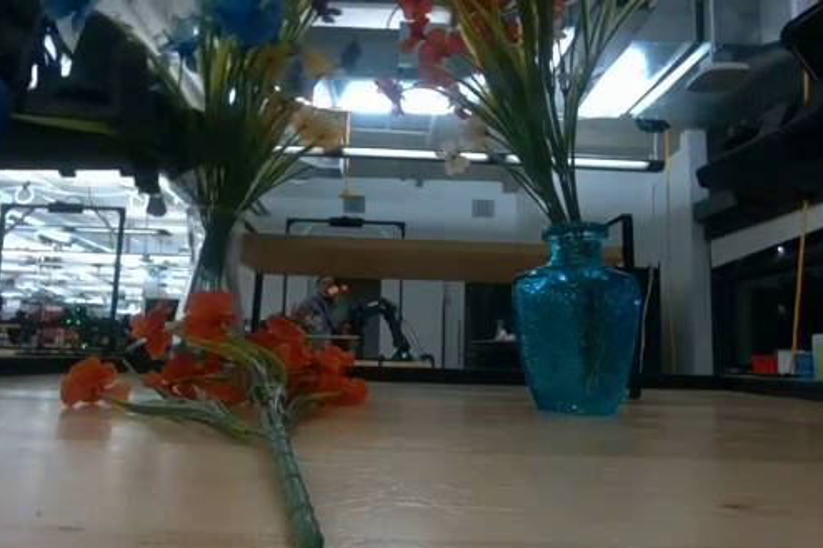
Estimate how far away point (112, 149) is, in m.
0.392
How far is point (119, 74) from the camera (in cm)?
33.2
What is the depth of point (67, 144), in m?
0.382
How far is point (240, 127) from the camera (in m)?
0.441
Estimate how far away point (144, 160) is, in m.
0.431
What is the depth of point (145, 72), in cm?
33.7
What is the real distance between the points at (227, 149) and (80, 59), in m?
0.114
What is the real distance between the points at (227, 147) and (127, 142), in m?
0.097
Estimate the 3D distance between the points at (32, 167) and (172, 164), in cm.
9.5
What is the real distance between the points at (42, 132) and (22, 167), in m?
0.036
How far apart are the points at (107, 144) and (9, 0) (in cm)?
11.9
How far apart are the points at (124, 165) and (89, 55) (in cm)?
7.8
